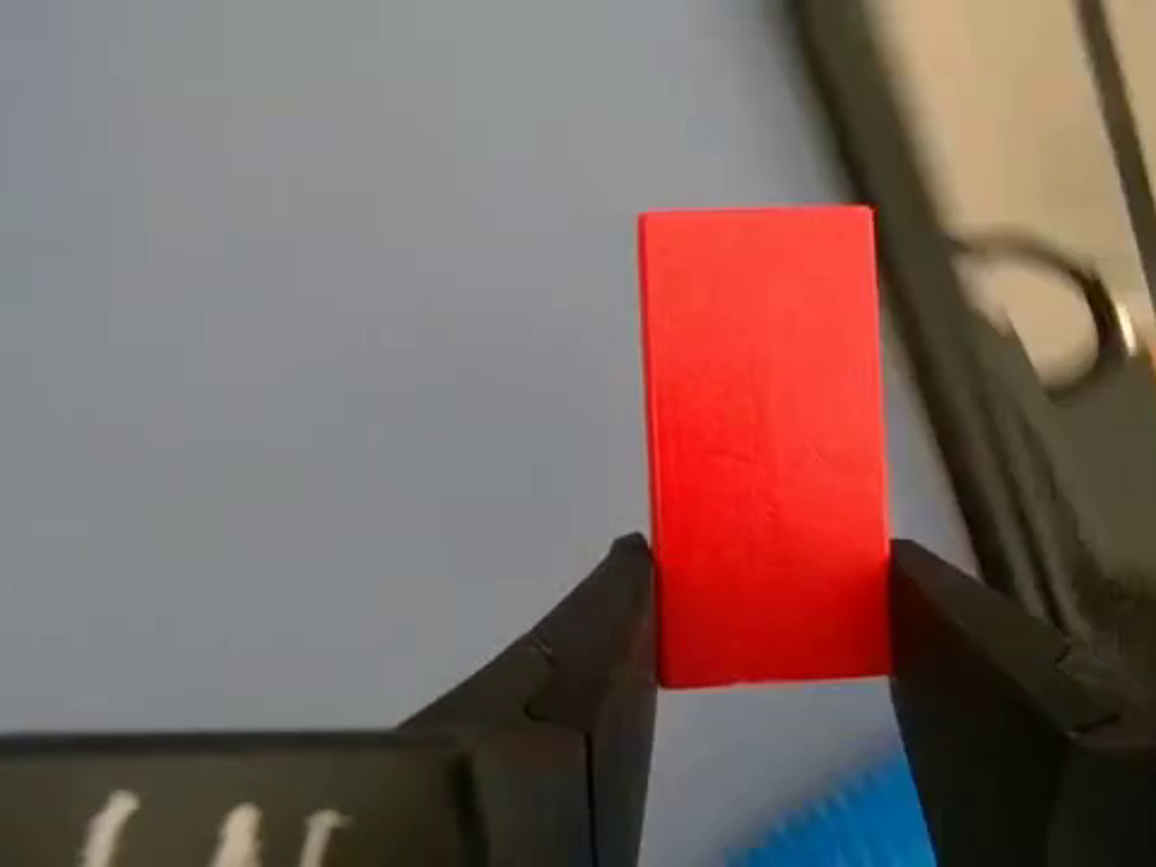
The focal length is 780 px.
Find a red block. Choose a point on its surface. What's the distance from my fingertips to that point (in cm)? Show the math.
Where the fingertips would meet: at (765, 569), depth ≈ 10.9 cm
Red block: at (764, 386), depth ≈ 9.0 cm
Ahead = object depth - fingertip depth = 9.0 - 10.9 = -1.9 cm
Right of the fingertips ≈ -0.2 cm
Down from the fingertips ≈ -2.4 cm
Straight-line distance = √(ahead² + right² + down²) = √((-1.9)² + (-0.2)² + (-2.4)²) = 3.1 cm
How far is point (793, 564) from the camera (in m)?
0.091
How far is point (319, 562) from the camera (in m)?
0.186
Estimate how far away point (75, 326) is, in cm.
16.3
